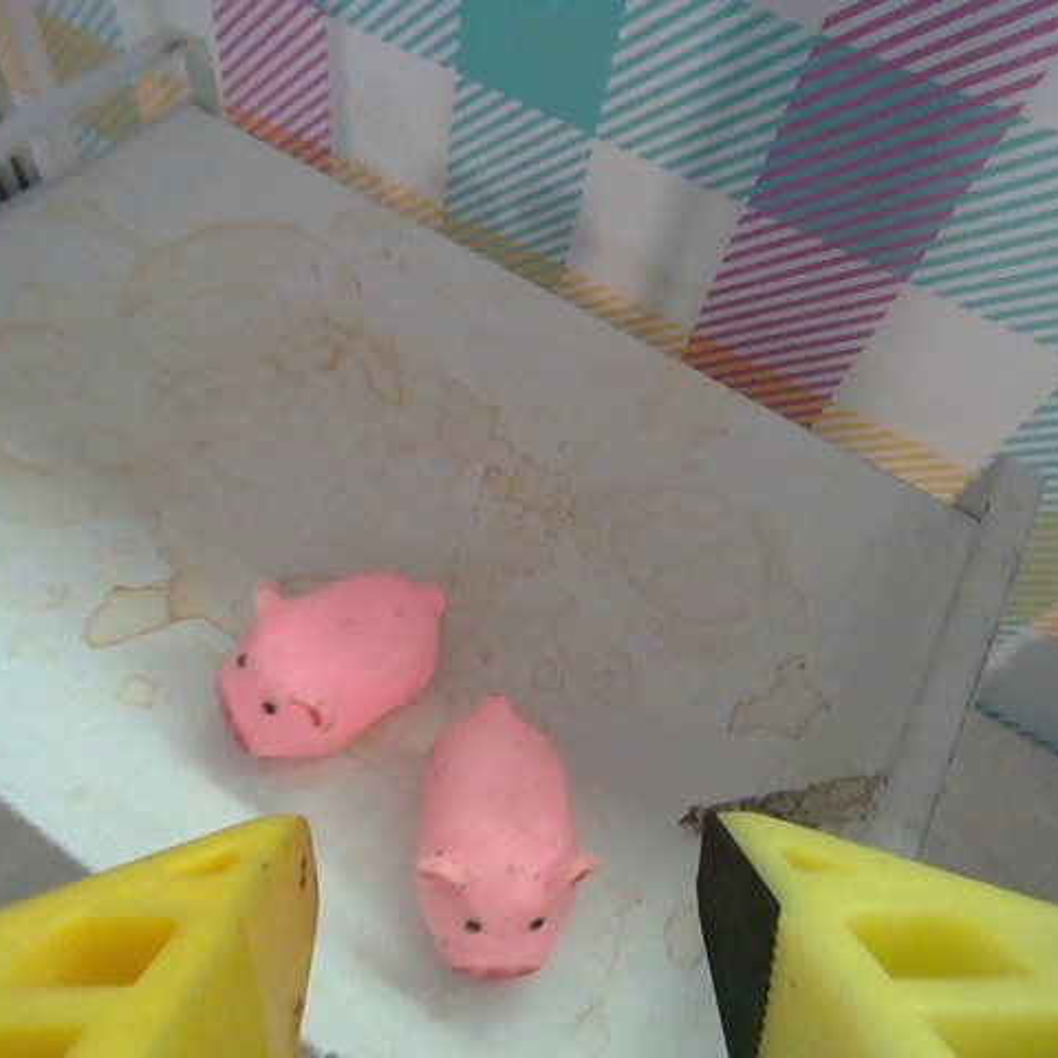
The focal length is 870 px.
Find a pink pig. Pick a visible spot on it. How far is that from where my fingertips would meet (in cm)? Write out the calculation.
Where the fingertips would meet: pixel (508, 858), depth ≈ 9.3 cm
Pink pig: pixel (501, 865), depth ≈ 15.1 cm
Forward = object depth - fingertip depth = 15.1 - 9.3 = 5.8 cm
Right of the fingertips ≈ 0.0 cm
Down from the fingertips ≈ 2.3 cm
Straight-line distance = √(forward² + right² + down²) = √(5.8² + 0.0² + 2.3²) = 6.2 cm
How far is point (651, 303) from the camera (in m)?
0.512
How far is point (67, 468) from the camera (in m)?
0.214
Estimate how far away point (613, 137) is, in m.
0.448
